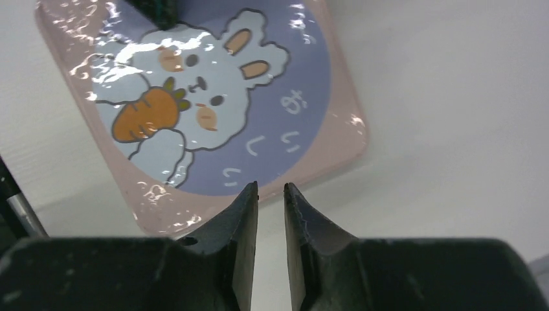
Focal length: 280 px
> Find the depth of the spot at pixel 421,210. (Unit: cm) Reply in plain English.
Looking through the camera, the spot at pixel 421,210 is about 29.9 centimetres away.
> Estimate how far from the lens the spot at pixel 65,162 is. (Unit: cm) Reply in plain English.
From the lens, the spot at pixel 65,162 is about 24.8 centimetres away.
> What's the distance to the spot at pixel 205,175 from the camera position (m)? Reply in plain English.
The spot at pixel 205,175 has a depth from the camera of 0.201 metres.
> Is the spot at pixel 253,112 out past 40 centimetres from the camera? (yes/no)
no
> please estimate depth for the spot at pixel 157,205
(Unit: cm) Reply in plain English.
The camera sees the spot at pixel 157,205 at a depth of 20.2 centimetres.
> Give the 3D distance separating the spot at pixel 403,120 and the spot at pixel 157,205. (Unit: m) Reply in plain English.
The estimated distance from the spot at pixel 157,205 to the spot at pixel 403,120 is 0.237 metres.
